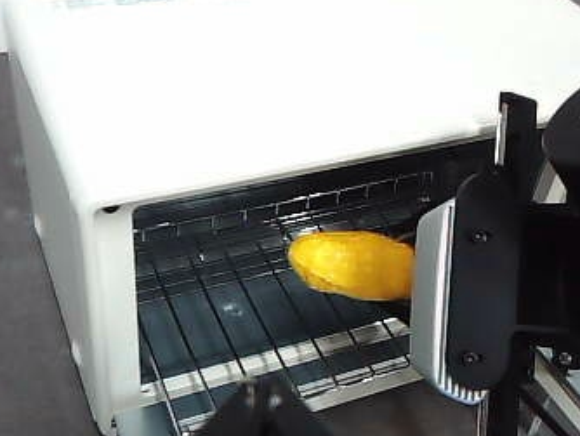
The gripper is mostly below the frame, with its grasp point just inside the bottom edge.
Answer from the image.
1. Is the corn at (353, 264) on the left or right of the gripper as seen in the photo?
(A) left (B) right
B
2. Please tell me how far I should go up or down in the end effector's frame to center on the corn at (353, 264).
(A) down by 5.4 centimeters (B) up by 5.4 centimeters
A
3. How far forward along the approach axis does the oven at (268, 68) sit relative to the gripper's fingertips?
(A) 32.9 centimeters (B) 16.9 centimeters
A
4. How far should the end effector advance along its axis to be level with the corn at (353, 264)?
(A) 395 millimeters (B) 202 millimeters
B
